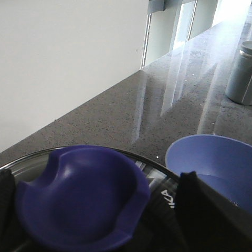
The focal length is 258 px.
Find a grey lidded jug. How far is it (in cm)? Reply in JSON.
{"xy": [247, 74], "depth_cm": 55.8}
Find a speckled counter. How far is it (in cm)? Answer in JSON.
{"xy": [140, 115], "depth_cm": 54.4}
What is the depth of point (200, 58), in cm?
85.5
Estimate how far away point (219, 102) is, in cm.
60.3
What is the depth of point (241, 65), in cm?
57.0
